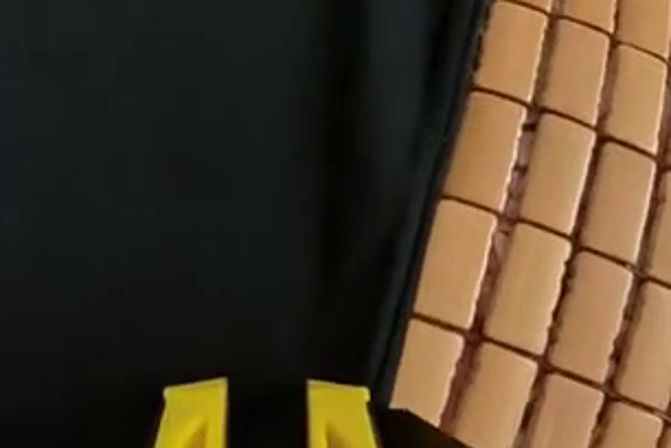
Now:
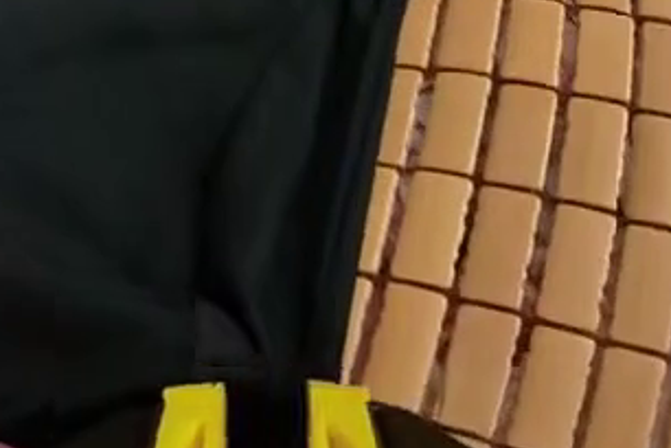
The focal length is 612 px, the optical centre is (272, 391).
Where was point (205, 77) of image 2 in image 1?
[284, 66]
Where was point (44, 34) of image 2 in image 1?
out of view
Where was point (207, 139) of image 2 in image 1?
[289, 146]
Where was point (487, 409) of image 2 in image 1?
out of view
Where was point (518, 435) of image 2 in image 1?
out of view
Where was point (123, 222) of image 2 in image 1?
[175, 232]
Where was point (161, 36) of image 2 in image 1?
out of view
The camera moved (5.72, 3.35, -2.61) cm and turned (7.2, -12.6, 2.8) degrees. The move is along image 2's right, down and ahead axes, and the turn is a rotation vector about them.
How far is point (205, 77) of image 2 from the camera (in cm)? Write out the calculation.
Same point in image 1: (284, 66)
Lens distortion: too large to triangulate
Estimated depth ~ 19.0 cm
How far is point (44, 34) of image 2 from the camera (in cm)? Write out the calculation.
Same point in image 1: out of view, so can't triangulate
Estimated depth ~ 22.6 cm
